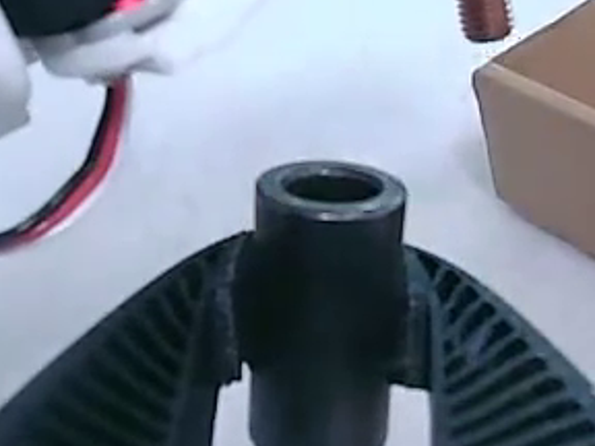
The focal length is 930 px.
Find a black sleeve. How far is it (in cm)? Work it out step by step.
Location: (325, 314)
Edge pixels: (234, 316), (408, 316)
Apparent size = 408 − 234 = 174 px
Actual size ≈ 2.2 cm
Depth = focal length × actual size / apparent size = 930 × 2.2 / 174 = 11.8 cm
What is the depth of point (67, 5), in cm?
10.4
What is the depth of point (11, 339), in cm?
25.3
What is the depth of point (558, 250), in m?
0.239
